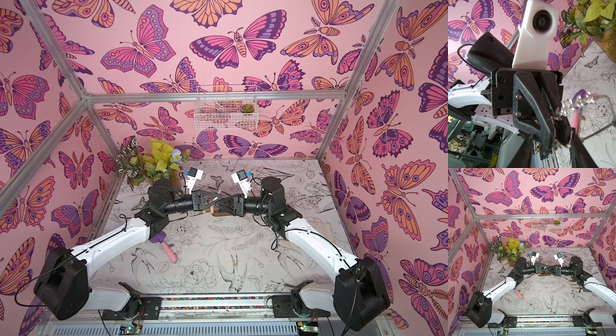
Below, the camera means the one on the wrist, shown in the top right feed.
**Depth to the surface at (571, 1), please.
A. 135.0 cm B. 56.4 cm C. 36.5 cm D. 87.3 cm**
B

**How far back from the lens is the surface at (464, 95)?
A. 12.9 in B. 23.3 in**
A

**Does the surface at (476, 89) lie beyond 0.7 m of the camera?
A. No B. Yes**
A

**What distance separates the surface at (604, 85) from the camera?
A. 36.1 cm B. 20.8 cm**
A

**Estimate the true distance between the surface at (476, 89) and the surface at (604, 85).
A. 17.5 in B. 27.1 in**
A

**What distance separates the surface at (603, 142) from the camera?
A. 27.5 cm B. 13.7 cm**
A

